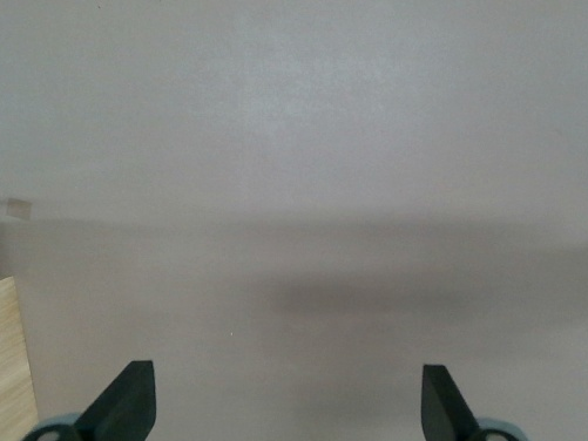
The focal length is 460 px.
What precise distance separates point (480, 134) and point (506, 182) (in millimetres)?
64

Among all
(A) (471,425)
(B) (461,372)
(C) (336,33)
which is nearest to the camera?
(A) (471,425)

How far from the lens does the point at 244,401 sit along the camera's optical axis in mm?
588

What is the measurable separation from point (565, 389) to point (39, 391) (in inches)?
26.40

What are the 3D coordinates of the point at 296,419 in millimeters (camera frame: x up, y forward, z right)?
(-254, 586, 4)

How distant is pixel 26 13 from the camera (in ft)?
1.732

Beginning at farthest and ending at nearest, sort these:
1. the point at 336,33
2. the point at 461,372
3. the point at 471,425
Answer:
1. the point at 461,372
2. the point at 336,33
3. the point at 471,425

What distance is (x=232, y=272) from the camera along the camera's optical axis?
55.9 cm

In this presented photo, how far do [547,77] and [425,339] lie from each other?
33.8 centimetres

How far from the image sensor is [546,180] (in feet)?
1.667

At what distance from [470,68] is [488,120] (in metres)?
0.062

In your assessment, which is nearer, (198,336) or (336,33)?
(336,33)

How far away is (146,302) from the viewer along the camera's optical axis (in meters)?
0.576

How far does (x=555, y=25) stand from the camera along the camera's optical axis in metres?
0.478

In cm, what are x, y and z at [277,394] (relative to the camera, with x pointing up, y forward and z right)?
(-22.1, 58.2, -2.0)

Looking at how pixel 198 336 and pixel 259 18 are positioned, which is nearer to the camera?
pixel 259 18

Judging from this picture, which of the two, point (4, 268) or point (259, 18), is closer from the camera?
point (259, 18)

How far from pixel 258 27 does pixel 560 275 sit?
45.8cm

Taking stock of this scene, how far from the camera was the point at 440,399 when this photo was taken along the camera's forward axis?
0.124 metres

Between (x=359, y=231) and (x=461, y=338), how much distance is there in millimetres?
184

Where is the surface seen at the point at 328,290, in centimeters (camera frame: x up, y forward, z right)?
(-8.4, 55.3, 4.2)

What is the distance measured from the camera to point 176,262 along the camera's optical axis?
1.848ft

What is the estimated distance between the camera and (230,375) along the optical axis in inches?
22.96
